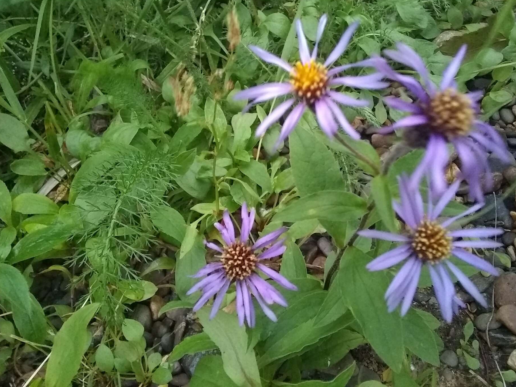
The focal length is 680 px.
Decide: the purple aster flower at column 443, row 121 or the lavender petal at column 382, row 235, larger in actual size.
The purple aster flower
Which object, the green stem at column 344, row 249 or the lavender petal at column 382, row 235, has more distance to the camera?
The green stem
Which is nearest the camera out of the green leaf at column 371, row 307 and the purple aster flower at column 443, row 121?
The purple aster flower
